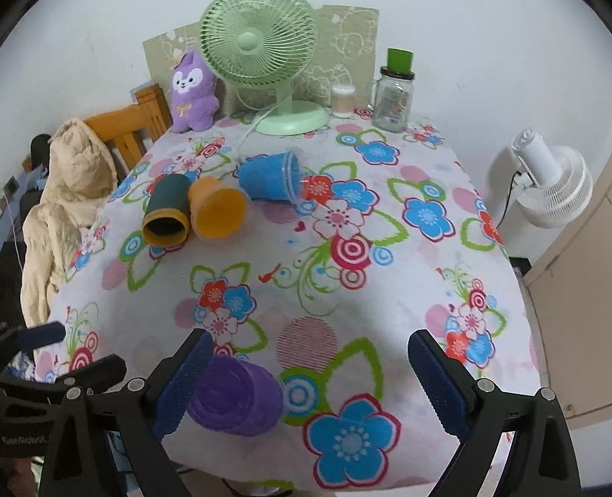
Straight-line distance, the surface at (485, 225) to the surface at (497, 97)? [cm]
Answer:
I'd say 49.6 centimetres.
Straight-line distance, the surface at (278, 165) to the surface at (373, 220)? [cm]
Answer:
I'd say 14.1 centimetres.
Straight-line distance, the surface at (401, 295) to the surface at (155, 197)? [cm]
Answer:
I'd say 33.6 centimetres.
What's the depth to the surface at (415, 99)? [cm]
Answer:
Roughly 53.6 centimetres from the viewpoint.
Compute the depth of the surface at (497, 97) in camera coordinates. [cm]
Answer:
45.8 centimetres, roughly.
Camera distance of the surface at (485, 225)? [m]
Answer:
That's 0.316 metres.
